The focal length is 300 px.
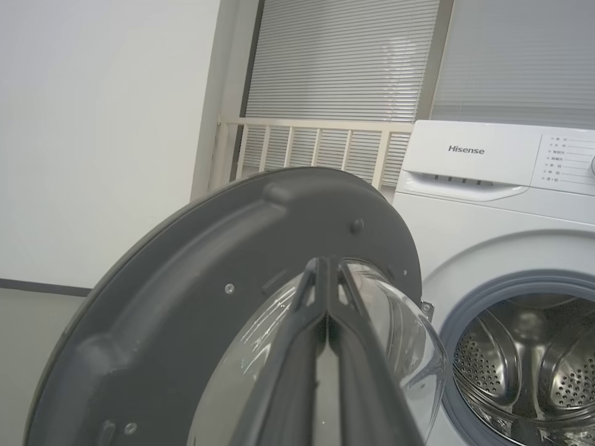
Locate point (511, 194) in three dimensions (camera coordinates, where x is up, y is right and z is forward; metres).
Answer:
(0.045, 0.339, 0.440)

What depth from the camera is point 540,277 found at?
41.5 cm

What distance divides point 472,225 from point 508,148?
134 mm

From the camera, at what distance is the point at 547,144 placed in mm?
418

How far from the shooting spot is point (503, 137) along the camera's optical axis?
45.3cm

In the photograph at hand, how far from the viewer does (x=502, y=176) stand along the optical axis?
1.471 feet

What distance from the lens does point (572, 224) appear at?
1.250 feet

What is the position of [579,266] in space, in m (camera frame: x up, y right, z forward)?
(-0.063, 0.411, 0.384)

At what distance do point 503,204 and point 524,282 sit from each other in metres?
0.129

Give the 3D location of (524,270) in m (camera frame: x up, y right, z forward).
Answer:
(-0.074, 0.357, 0.429)

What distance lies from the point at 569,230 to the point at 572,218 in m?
0.019

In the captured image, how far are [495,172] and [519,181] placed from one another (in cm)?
3.8

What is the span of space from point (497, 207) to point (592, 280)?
16.6cm

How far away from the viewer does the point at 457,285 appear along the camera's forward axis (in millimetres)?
483

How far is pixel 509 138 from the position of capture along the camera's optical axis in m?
0.449

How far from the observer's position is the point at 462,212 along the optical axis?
0.480 meters

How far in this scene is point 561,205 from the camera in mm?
397
